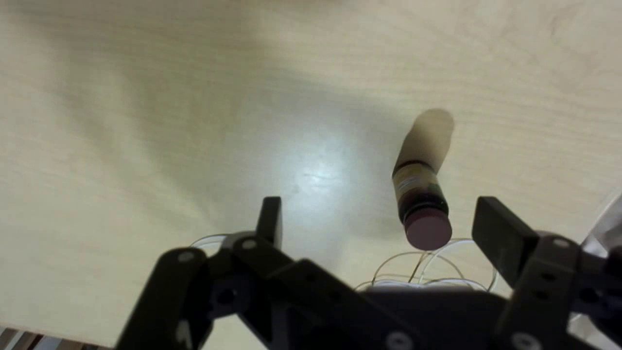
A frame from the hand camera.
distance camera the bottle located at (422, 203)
330 mm
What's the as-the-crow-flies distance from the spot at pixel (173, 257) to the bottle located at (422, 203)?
266 mm
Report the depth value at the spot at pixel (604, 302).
113 mm
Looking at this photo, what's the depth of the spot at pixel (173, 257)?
105 mm
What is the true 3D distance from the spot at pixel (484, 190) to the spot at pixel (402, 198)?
117 mm
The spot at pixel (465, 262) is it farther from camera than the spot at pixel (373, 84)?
yes
